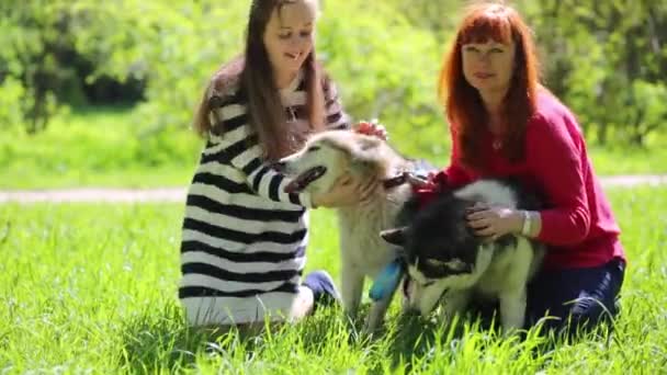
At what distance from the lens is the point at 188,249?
4.68 m

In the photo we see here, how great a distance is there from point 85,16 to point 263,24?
14898 mm

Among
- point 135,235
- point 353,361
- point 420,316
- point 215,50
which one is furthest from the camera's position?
point 215,50

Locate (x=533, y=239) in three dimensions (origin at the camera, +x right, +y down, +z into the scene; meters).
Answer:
(0.91, 0.24, 4.23)

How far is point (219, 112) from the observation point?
4.51 m

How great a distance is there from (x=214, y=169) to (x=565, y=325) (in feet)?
6.00

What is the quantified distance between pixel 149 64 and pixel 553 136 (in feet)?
38.6

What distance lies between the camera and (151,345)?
395cm

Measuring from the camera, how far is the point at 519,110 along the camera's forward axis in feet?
14.1

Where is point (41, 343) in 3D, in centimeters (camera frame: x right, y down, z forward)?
(-126, 67, 402)

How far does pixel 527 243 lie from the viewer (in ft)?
13.7

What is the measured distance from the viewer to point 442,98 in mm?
4758

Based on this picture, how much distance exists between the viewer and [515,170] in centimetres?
443

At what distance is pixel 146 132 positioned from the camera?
15641mm

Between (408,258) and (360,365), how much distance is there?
0.58 meters

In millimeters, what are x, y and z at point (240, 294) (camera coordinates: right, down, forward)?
(-458, 528, 4621)

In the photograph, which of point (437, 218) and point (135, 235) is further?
point (135, 235)

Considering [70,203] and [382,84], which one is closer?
[70,203]

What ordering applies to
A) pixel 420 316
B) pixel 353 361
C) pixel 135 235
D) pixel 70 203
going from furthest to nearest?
1. pixel 70 203
2. pixel 135 235
3. pixel 420 316
4. pixel 353 361

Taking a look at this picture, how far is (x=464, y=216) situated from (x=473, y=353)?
2.09 feet

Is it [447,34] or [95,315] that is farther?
[447,34]

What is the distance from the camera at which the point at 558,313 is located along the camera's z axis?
173 inches

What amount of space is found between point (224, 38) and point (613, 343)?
10.9 meters
